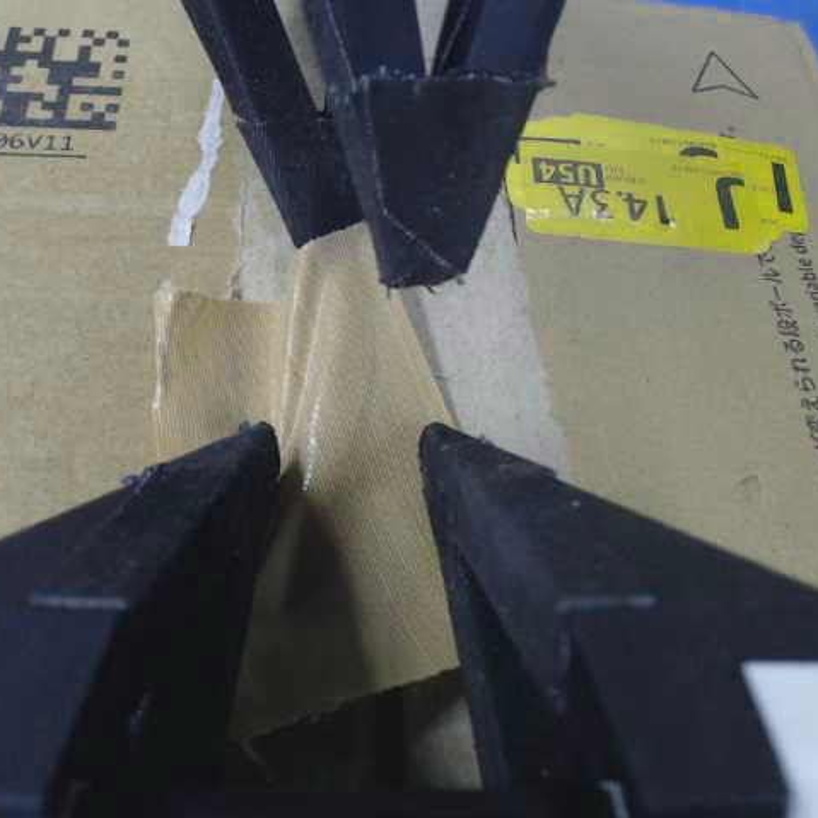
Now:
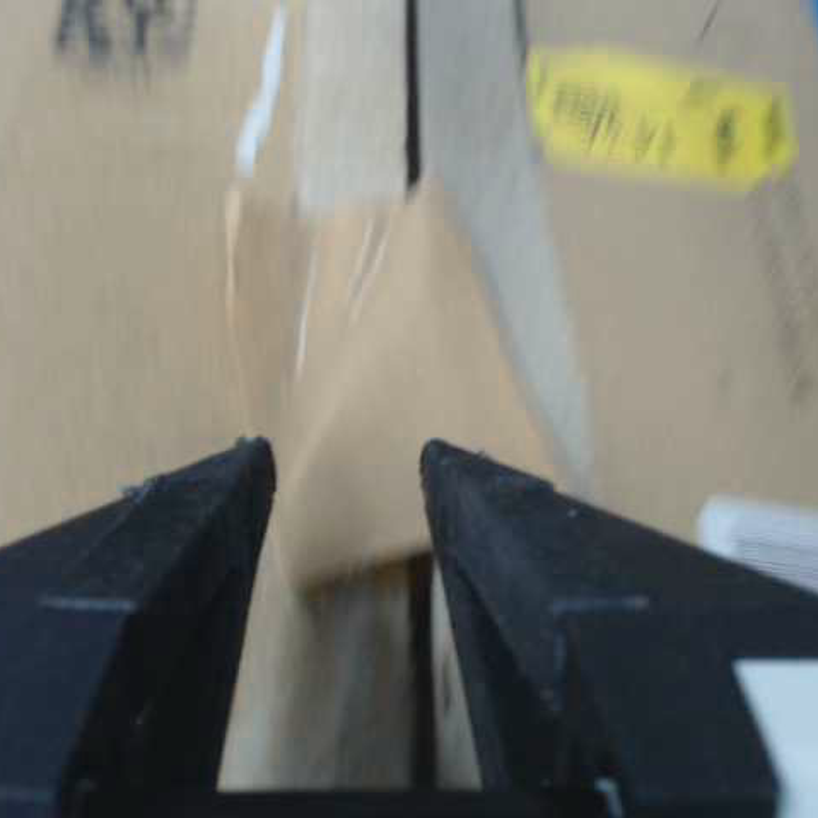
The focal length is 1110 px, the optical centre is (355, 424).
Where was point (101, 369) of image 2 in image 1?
[1, 490]
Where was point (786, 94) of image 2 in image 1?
[790, 157]
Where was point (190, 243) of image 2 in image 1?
[113, 335]
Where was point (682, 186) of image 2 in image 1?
[681, 261]
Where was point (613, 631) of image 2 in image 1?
on the gripper
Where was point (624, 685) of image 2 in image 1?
on the gripper
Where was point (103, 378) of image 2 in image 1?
[3, 500]
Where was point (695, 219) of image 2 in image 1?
[698, 298]
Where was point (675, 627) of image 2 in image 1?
on the gripper
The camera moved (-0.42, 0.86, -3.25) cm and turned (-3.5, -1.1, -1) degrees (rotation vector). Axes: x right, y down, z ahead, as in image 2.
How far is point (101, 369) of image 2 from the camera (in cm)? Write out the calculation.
Match in image 1: (1, 490)
Lens distortion: small
With the camera's turn undone = (1, 490) rotated by (3.5, 1.1, 1) degrees = (24, 416)
Shift in x = 24 - 101 = -77 px
Pixels from centre = 24 - 355 = -331 px
Depth = (focal length * move right - pixels from centre * move ahead) / shift = (1110 * (-0.42) - (-331) * (-3.25)) / (-77) = (-466.2 - 1075.75) / (-77) = -1541.95 / (-77) = 20.0 cm
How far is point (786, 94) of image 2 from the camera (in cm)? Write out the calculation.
Match in image 1: (790, 157)
Lens distortion: small
With the camera's turn undone = (790, 157) rotated by (3.5, 1.1, 1) degrees = (828, 90)
Shift in x = 828 - 786 = 42 px
Pixels from centre = 828 - 355 = 473 px
Depth = (focal length * move right - pixels from centre * move ahead) / shift = (1110 * (-0.42) - 473 * (-3.25)) / 42 = (-466.2 - (-1537.25)) / 42 = 1071.05 / 42 = 25.5 cm
